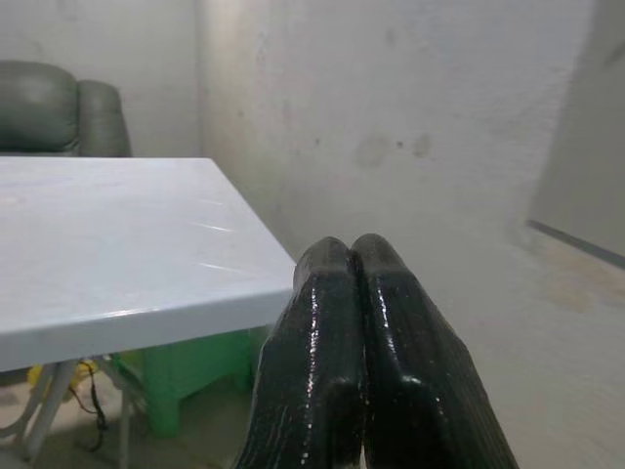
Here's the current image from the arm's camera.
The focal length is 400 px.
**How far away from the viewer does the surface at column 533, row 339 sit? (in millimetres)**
That's 310 millimetres.

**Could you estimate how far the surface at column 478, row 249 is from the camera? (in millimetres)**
Estimated at 355 millimetres.

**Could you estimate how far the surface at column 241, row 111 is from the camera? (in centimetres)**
That's 105.0 centimetres.

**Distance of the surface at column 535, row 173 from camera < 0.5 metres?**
yep

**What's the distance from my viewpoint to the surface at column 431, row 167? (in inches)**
Depth: 15.9 inches.

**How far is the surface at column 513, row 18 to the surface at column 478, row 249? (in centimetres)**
About 18.8 centimetres, straight-line.

